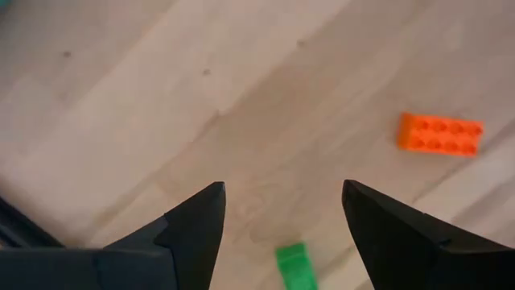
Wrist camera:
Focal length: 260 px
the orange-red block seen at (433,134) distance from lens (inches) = 8.9
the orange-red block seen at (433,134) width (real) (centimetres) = 3.2
